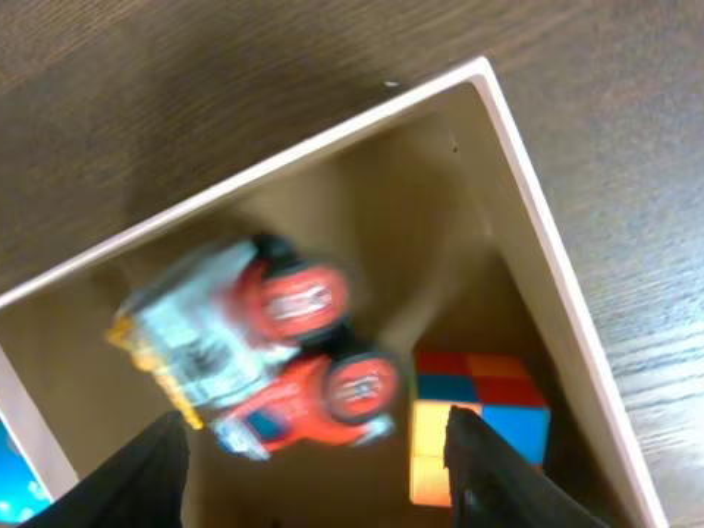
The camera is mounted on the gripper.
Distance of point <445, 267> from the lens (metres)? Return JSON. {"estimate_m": 0.232}
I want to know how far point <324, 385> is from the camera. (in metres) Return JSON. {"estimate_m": 0.178}
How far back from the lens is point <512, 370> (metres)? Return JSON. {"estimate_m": 0.225}
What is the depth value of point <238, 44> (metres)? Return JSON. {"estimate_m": 0.219}
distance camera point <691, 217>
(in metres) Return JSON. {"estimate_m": 0.220}
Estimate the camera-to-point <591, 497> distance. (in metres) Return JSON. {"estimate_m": 0.223}
